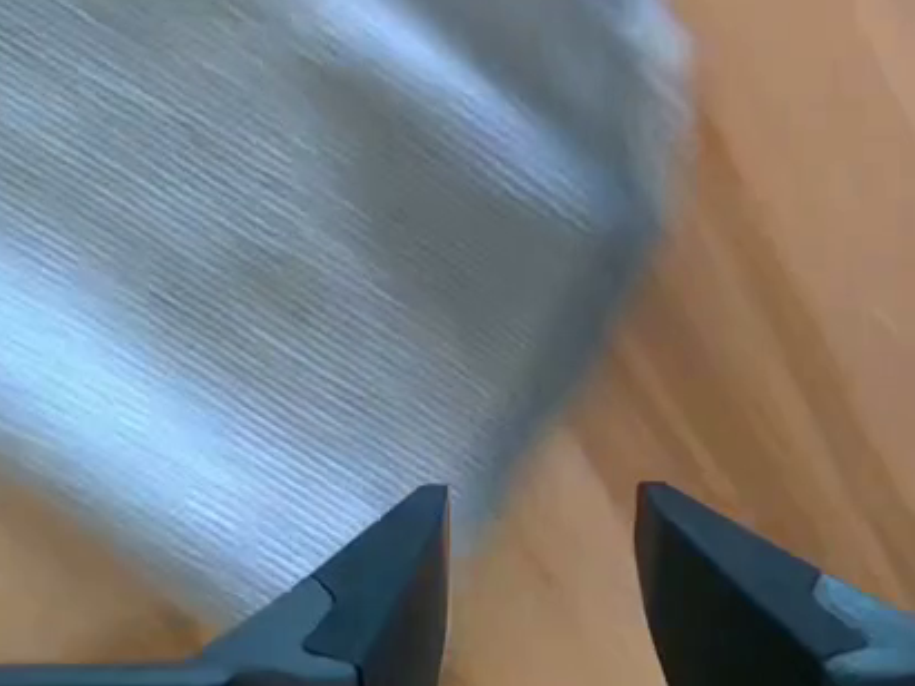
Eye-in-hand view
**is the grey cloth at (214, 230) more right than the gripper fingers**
No.

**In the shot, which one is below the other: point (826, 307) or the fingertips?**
The fingertips.

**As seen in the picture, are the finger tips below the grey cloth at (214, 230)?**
Yes.

